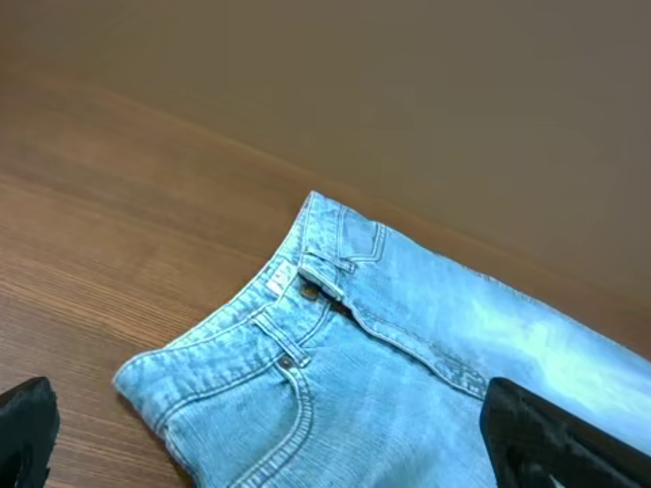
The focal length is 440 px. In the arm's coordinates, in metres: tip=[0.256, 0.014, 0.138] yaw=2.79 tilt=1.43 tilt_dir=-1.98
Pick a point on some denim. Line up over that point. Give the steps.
Denim: at (319, 388)
Where the gripper would land: below the picture
Offset right in the picture ≈ 0.094 m
Offset up in the picture ≈ 0.137 m
Picture right, in the arm's axes = (cos(yaw), sin(yaw)) = (cos(2.79), sin(2.79)) = (-0.939, 0.344)
Picture up, in the arm's axes = (-sin(yaw), cos(yaw)) = (-0.344, -0.939)
Move = offset right * picture right + offset up * picture up = 0.094 * (-0.939, 0.344) + 0.137 * (-0.344, -0.939) = (-0.135, -0.096) m
New position = tip + move = (0.256, 0.014) + (-0.135, -0.096) = (0.121, -0.082) m
Distance to move = sqrt((-0.135)^2 + (-0.096)^2) = 0.166 m
Lined up to begin with (within 0.02 m)? 0.166 >= 0.02, so no
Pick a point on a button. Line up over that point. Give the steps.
Button: at (309, 292)
Where the gripper would land: below the picture
Offset right in the picture ≈ 0.094 m
Offset up in the picture ≈ 0.240 m
Picture right, in the arm's axes = (cos(yaw), sin(yaw)) = (cos(2.79), sin(2.79)) = (-0.939, 0.344)
Picture up, in the arm's axes = (-sin(yaw), cos(yaw)) = (-0.344, -0.939)
Move = offset right * picture right + offset up * picture up = 0.094 * (-0.939, 0.344) + 0.240 * (-0.344, -0.939) = (-0.171, -0.193) m
New position = tip + move = (0.256, 0.014) + (-0.171, -0.193) = (0.085, -0.179) m
Distance to move = sqrt((-0.171)^2 + (-0.193)^2) = 0.258 m
Lined up to begin with (within 0.02 m)? 0.258 >= 0.02, so no
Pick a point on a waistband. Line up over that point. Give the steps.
Waistband: at (255, 330)
Where the gripper would land: below the picture
Offset right in the picture ≈ 0.044 m
Offset up in the picture ≈ 0.175 m
Picture right, in the arm's axes = (cos(yaw), sin(yaw)) = (cos(2.79), sin(2.79)) = (-0.939, 0.344)
Picture up, in the arm's axes = (-sin(yaw), cos(yaw)) = (-0.344, -0.939)
Move = offset right * picture right + offset up * picture up = 0.044 * (-0.939, 0.344) + 0.175 * (-0.344, -0.939) = (-0.102, -0.149) m
New position = tip + move = (0.256, 0.014) + (-0.102, -0.149) = (0.154, -0.135) m
Distance to move = sqrt((-0.102)^2 + (-0.149)^2) = 0.181 m
Lined up to begin with (within 0.02 m)? 0.181 >= 0.02, so no
